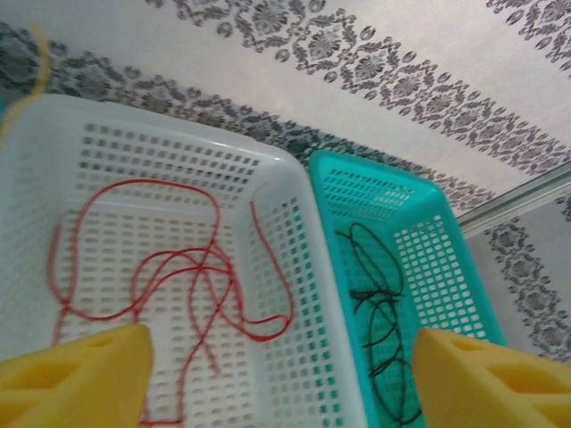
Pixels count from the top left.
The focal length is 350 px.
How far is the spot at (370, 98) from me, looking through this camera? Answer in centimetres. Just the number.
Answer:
39.8
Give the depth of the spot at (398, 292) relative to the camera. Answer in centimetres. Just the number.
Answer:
50.8
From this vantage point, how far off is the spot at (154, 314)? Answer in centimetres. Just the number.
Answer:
32.6
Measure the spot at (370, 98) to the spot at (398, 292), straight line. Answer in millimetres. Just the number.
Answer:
277
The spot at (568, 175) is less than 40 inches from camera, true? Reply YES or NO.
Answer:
YES
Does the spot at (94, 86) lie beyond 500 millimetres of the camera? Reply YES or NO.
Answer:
NO
